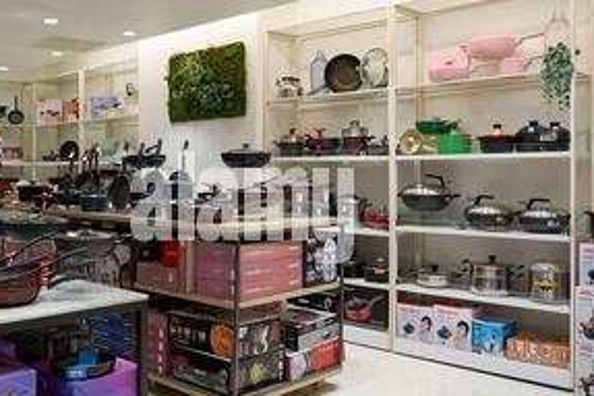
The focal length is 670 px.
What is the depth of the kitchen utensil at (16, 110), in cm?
857.0
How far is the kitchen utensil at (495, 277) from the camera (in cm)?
426.6
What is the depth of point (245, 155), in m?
3.801
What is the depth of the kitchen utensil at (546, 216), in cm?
393.0
